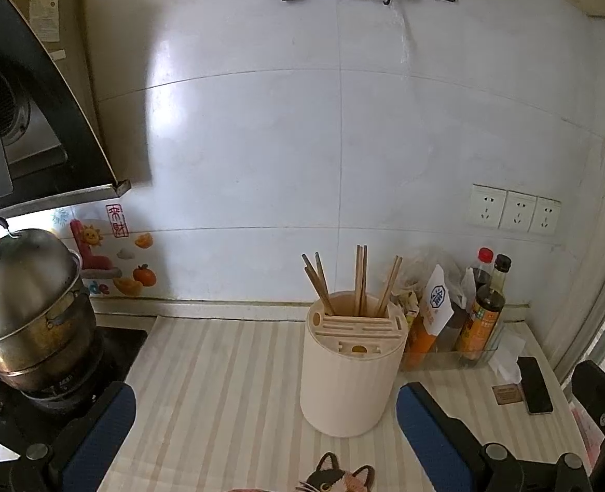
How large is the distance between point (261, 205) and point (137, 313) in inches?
17.09

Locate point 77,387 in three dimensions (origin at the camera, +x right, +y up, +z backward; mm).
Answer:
(-435, -265, -455)

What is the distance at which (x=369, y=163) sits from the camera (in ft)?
1.800

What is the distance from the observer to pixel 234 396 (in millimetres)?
526

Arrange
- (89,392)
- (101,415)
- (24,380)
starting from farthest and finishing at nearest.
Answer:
1. (89,392)
2. (24,380)
3. (101,415)

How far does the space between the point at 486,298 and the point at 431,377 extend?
19.1cm

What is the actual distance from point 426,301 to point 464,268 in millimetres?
160

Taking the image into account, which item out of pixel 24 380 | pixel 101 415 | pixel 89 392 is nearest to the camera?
pixel 101 415

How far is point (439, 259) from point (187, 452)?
604 mm

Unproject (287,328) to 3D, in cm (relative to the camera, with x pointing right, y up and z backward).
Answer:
(-3.3, -18.4, -69.2)

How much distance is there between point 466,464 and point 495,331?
1.955 ft

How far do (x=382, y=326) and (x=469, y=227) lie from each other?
33.8 centimetres

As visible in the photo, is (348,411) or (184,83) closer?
(348,411)

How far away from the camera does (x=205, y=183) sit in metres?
0.570

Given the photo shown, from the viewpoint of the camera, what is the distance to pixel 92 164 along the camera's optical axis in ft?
1.457

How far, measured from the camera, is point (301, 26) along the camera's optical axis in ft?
1.409

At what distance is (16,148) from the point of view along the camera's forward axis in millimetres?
427

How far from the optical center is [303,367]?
1.465 ft

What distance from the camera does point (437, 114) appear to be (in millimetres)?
496

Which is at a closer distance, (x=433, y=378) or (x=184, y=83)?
(x=184, y=83)

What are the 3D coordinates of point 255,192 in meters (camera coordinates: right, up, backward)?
(-0.086, 0.101, -0.580)

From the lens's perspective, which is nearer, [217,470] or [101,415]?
[101,415]

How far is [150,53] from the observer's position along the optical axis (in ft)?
1.439
